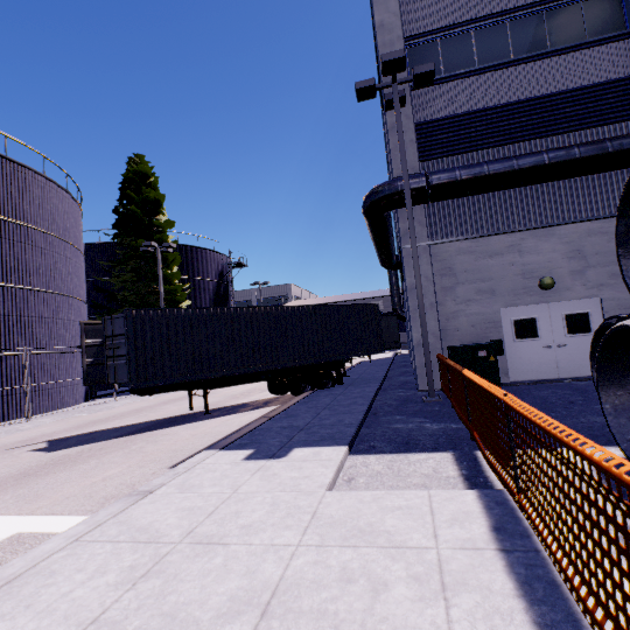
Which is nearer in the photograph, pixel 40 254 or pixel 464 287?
pixel 464 287

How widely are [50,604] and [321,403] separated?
9.04 m

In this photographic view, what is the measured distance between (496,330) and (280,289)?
223 feet

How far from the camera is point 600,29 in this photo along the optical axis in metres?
12.4

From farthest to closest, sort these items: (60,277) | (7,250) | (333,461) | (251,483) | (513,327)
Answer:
(60,277), (7,250), (513,327), (333,461), (251,483)

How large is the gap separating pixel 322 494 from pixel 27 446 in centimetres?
1078

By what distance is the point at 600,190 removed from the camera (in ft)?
39.4

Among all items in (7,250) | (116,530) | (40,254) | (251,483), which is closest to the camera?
(116,530)

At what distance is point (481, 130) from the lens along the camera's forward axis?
1298cm

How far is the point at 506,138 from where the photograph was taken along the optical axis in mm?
12761

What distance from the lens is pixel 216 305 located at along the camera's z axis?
36.4 meters

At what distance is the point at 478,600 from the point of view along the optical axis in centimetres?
252

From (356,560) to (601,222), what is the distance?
1350 cm

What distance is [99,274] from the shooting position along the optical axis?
1224 inches

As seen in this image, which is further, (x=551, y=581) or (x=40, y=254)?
(x=40, y=254)

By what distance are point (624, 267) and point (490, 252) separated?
341 inches

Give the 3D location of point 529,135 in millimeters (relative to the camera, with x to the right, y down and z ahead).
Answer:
(7248, -6040, 12599)

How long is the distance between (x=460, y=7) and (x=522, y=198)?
24.1 ft

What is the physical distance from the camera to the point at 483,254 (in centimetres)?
1273

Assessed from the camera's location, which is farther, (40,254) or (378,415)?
(40,254)

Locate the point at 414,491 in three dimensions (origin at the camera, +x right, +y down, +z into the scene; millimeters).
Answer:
(1181, 2093, 4383)

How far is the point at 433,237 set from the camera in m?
13.2

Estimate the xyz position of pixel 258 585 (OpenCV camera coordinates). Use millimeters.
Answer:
(-446, 2141, 2944)
